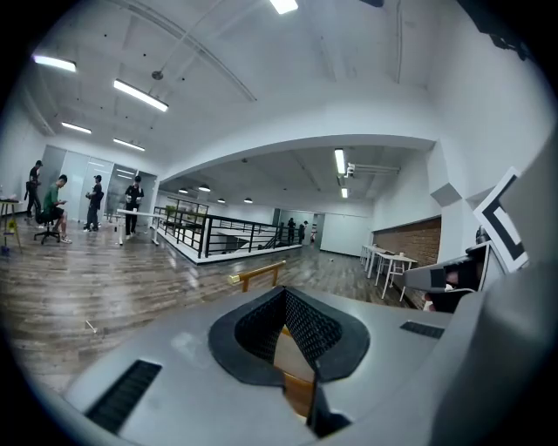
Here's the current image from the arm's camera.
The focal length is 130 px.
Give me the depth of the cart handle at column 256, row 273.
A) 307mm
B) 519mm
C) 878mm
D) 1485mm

B

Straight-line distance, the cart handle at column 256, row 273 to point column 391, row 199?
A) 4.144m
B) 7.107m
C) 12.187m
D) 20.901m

A

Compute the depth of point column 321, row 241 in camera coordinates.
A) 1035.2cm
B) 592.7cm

B

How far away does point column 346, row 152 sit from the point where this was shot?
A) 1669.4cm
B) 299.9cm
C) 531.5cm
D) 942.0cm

B

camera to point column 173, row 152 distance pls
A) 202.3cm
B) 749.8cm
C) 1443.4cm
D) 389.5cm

D

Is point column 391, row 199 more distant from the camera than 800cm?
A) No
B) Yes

A

